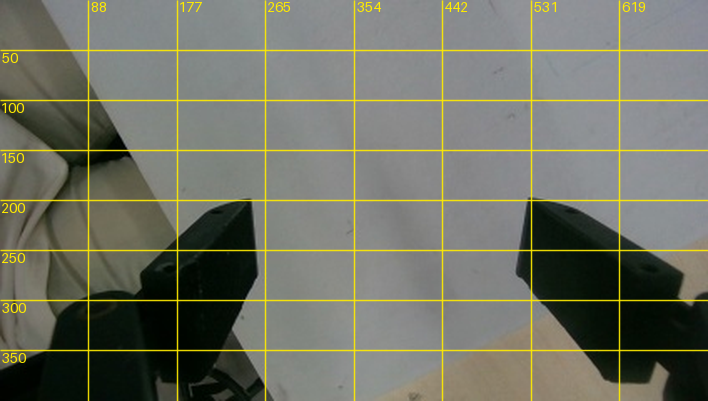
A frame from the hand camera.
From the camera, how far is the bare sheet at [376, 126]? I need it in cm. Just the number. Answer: 21.7
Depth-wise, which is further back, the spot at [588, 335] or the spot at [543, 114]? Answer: spot at [543, 114]
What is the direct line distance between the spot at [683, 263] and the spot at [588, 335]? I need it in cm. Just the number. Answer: 19.5
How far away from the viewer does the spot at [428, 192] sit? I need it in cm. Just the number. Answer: 21.8
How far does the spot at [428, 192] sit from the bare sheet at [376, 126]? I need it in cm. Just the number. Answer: 5.1
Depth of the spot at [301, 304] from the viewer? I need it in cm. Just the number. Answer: 22.9
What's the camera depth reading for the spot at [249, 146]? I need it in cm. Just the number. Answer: 22.3
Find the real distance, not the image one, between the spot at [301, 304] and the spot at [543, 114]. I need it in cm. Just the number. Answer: 18.5
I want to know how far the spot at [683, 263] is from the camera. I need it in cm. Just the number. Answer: 21.1
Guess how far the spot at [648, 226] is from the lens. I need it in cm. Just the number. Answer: 21.0
